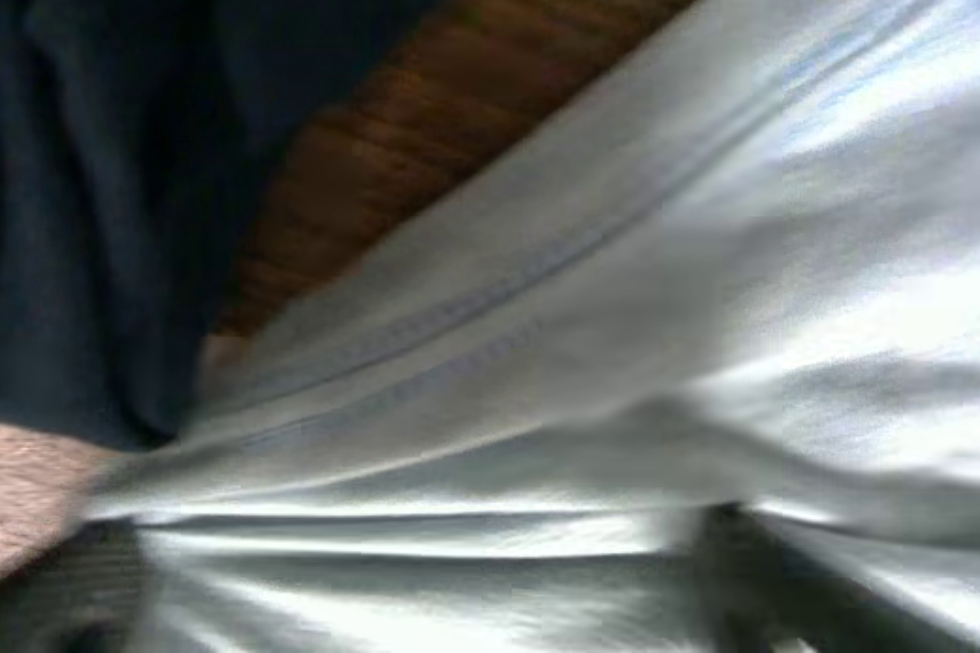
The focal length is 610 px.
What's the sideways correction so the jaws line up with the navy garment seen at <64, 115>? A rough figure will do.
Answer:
Left: 32 mm.
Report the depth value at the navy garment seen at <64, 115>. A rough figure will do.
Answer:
56 mm.
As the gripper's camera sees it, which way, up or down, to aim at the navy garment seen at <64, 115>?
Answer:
Up.
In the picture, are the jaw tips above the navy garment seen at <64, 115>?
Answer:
No.
